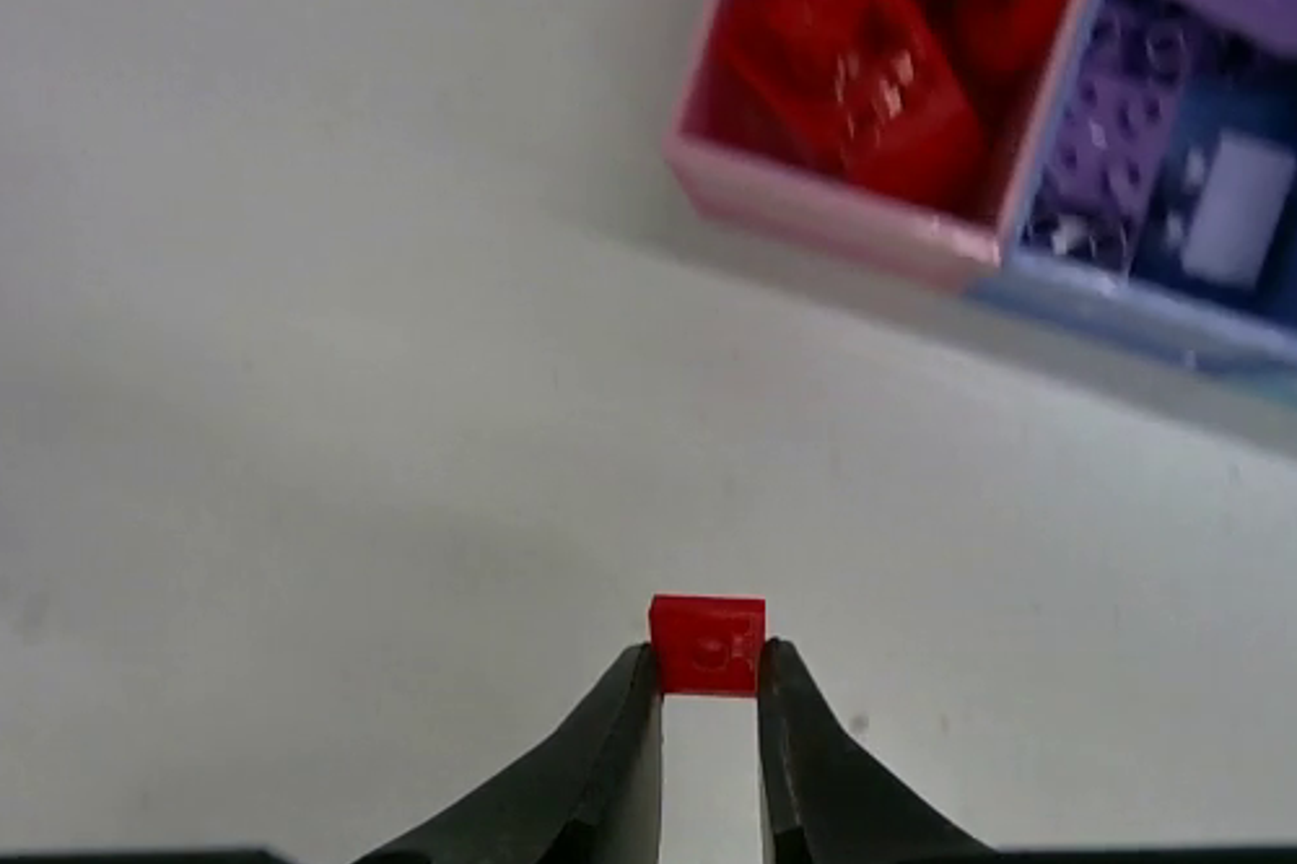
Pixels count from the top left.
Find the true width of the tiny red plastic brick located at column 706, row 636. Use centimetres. Roughly 1.5 centimeters
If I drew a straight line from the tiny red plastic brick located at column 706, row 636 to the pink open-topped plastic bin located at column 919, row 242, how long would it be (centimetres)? Roughly 11.7 centimeters
